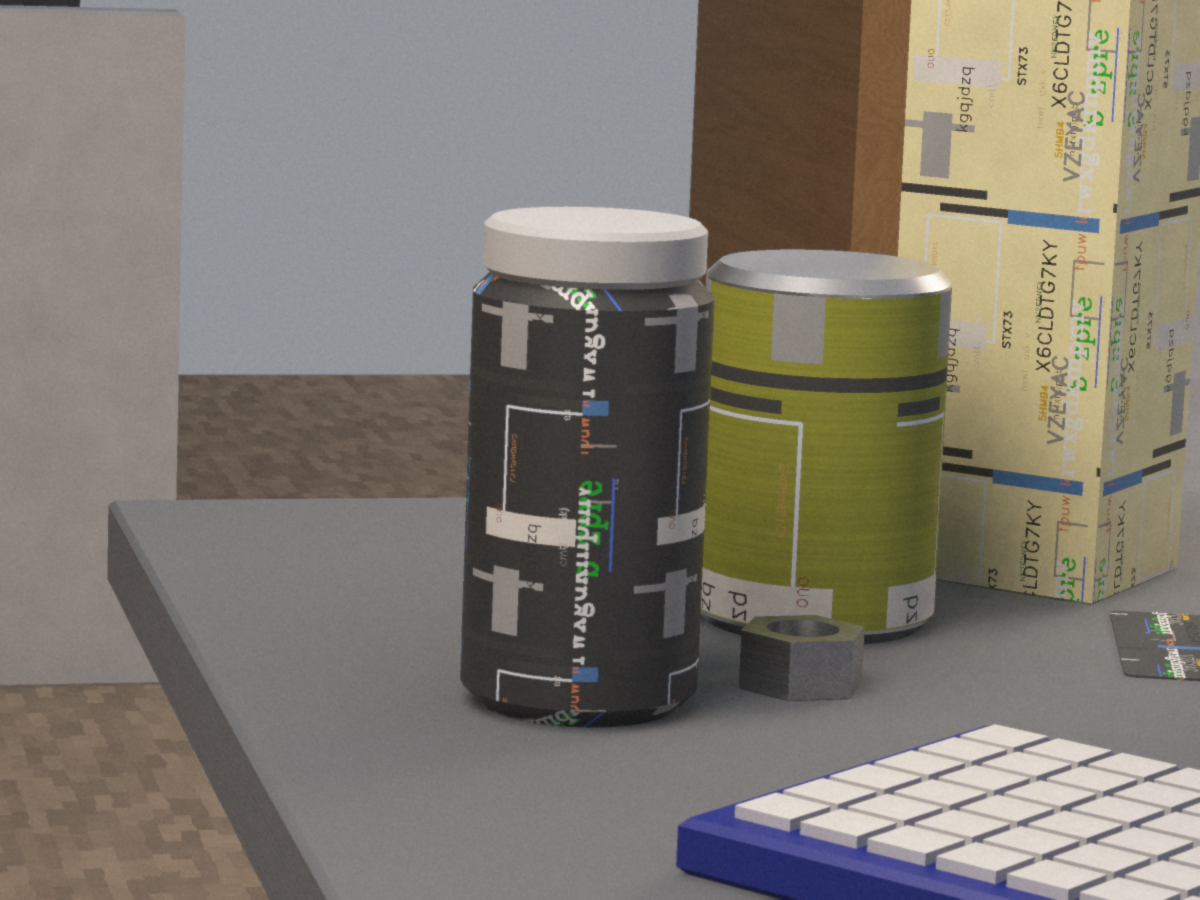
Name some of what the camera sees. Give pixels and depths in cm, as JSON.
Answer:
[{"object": "can", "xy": [825, 439], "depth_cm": 112.0}, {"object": "jar", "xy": [587, 466], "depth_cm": 101.0}]

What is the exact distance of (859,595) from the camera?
1.131 m

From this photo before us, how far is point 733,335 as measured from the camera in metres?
1.129

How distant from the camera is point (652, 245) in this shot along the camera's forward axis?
100.6 centimetres

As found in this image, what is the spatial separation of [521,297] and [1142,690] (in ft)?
0.737

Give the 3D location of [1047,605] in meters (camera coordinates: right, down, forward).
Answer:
(0.141, 0.049, 1.202)

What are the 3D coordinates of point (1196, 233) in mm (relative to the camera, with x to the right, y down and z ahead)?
(194, -70, 1240)

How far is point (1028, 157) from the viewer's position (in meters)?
1.194

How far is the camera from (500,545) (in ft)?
3.356

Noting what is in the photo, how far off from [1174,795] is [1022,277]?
0.313m

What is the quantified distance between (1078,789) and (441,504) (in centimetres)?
44.1

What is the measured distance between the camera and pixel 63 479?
3.635m

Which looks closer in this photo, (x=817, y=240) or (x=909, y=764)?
(x=909, y=764)

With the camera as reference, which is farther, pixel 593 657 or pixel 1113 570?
pixel 1113 570

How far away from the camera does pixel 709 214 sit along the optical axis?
185.14 inches

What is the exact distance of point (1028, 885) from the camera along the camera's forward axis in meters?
0.846

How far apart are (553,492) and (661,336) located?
50 millimetres

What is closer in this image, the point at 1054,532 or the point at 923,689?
the point at 923,689
